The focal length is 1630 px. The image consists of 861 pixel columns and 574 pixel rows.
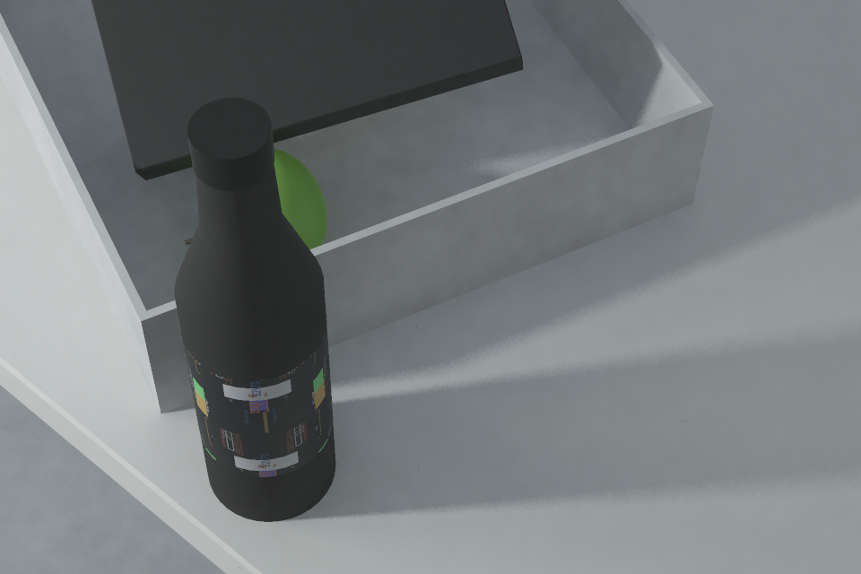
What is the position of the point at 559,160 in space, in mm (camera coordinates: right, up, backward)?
(62, 60, -783)

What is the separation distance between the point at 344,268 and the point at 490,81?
199mm

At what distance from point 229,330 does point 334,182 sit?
0.247 m

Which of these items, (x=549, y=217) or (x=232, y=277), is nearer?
(x=232, y=277)

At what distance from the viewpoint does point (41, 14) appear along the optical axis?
0.943m

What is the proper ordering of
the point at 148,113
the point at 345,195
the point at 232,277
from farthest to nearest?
the point at 345,195
the point at 148,113
the point at 232,277

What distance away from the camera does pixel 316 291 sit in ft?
2.124

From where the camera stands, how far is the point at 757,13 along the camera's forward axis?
0.955 metres

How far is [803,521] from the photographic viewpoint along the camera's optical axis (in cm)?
75.0

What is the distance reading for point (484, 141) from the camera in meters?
0.887

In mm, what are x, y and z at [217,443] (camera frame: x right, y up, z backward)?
(-92, -68, -705)

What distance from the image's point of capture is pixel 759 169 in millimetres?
881

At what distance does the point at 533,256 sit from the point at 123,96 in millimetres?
220

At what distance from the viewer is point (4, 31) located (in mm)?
832

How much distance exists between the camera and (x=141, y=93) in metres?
0.804

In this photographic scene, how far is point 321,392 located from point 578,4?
0.312 meters

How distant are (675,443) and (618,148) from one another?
14.5 centimetres

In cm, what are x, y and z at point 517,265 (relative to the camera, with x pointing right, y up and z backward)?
(4.4, 1.1, -83.0)

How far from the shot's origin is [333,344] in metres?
0.806

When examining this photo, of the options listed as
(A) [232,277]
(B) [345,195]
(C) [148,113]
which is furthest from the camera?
(B) [345,195]

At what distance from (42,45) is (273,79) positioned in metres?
0.196

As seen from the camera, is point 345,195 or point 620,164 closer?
point 620,164
